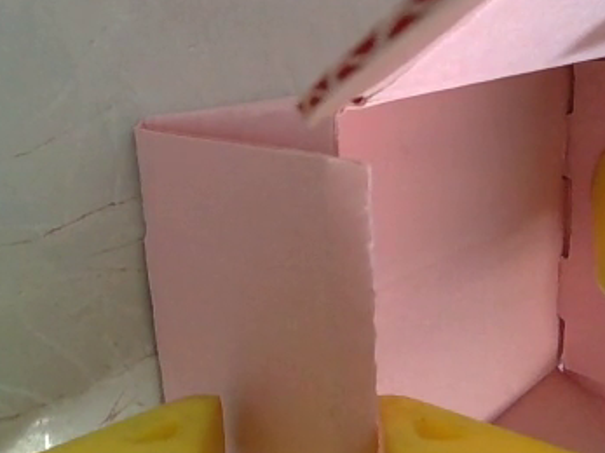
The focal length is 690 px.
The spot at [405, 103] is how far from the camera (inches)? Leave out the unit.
5.6
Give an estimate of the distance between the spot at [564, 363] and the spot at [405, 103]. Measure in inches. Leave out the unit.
4.7
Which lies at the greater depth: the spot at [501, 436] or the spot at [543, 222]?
spot at [543, 222]
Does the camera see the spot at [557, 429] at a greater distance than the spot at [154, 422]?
yes
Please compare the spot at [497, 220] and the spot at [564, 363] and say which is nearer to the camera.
spot at [497, 220]
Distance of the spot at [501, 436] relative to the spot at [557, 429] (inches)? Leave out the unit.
5.5
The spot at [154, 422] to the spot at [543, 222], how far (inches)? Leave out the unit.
5.8
